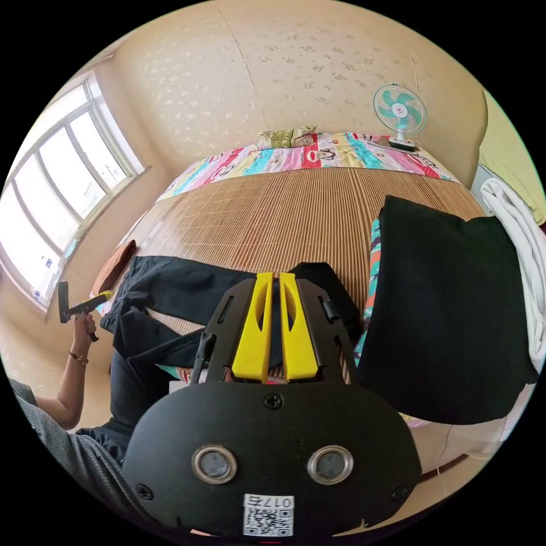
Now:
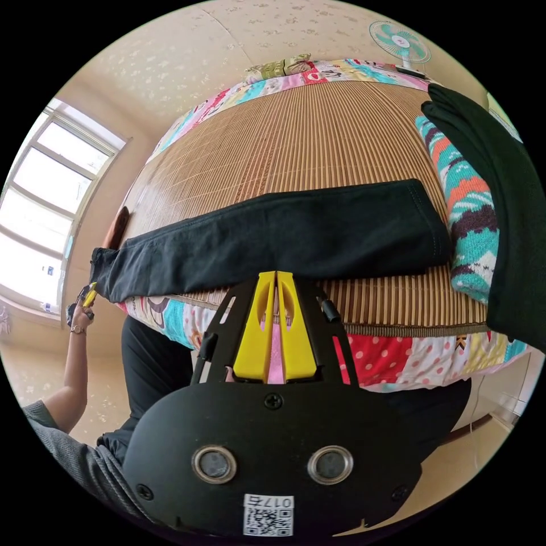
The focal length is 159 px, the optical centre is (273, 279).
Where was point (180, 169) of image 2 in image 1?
[187, 230]
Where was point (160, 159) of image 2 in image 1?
[171, 204]
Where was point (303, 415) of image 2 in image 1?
on the gripper
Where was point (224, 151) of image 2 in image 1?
[223, 230]
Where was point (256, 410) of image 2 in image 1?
on the gripper
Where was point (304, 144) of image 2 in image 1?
[278, 245]
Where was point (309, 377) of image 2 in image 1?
on the gripper
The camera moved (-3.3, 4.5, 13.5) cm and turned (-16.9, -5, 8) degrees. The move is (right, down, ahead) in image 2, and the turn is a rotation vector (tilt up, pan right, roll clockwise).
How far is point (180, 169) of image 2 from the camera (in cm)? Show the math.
In image 1: (187, 230)
Lens distortion: too large to triangulate
Depth: about 41.1 cm
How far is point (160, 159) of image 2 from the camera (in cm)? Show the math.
In image 1: (171, 204)
Lens distortion: too large to triangulate
Depth: about 61.2 cm
